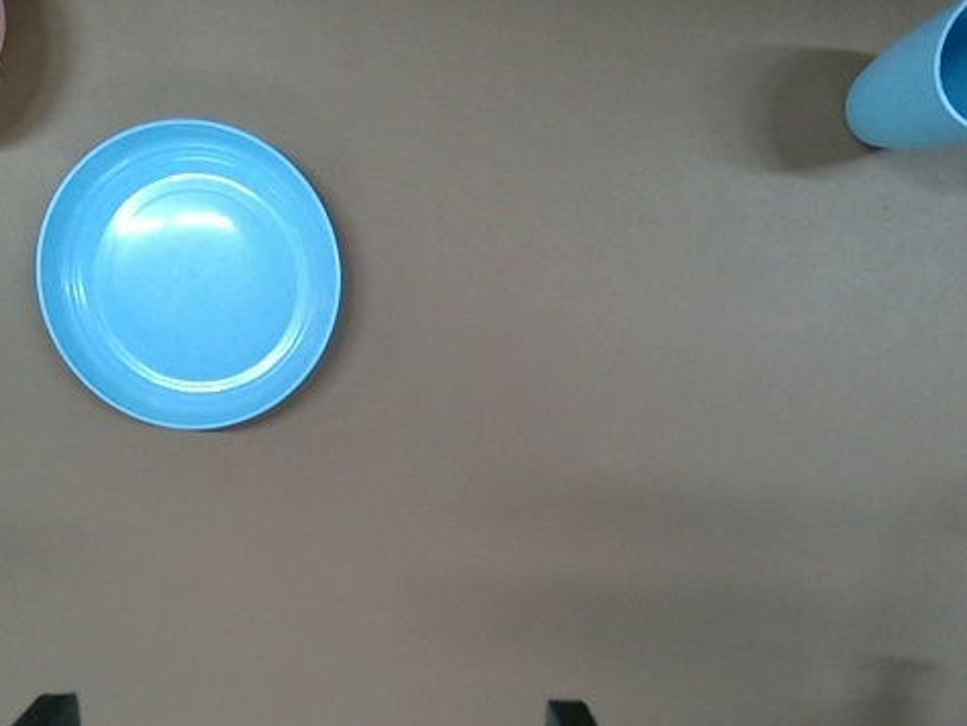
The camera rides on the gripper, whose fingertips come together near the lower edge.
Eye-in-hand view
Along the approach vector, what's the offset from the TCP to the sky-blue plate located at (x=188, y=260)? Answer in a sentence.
Along the tool axis, the sky-blue plate located at (x=188, y=260) sits beyond the tool tip by 38.3 centimetres.
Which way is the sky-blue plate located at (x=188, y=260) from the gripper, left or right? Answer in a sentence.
Compared with the jaws, the sky-blue plate located at (x=188, y=260) is off to the left.
